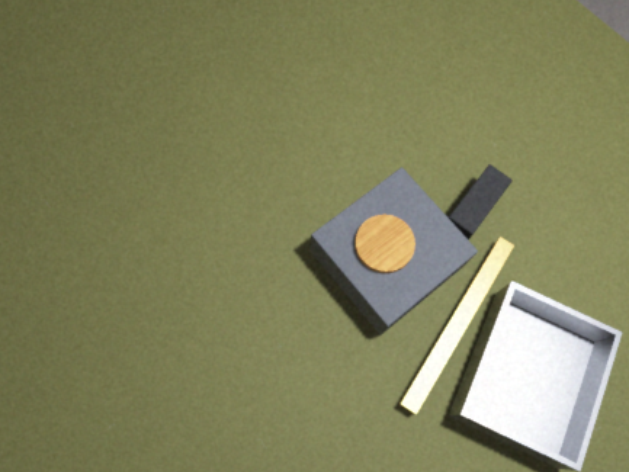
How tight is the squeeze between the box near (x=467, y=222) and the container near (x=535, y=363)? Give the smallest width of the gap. 1.8 inches.
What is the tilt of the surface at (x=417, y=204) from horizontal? 0 degrees.
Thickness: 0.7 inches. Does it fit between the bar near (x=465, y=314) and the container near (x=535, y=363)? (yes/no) No.
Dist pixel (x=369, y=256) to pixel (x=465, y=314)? 3.6 inches.
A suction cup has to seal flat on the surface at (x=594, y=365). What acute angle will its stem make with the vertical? 89 degrees.
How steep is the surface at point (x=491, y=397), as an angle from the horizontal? 0 degrees.
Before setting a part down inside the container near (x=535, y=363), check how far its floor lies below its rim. 1.3 inches.
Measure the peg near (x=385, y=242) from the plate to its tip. 0.3 inches.
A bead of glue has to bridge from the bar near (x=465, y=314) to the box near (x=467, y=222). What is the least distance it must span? 0.8 inches.
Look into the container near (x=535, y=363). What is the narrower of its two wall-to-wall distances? 3.2 inches.
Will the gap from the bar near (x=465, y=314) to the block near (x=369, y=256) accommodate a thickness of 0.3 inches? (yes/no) Yes.
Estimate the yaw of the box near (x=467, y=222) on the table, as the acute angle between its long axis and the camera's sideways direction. 52 degrees.
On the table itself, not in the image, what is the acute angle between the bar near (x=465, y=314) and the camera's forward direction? 30 degrees.
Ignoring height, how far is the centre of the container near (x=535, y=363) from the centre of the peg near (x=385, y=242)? 5.7 inches.
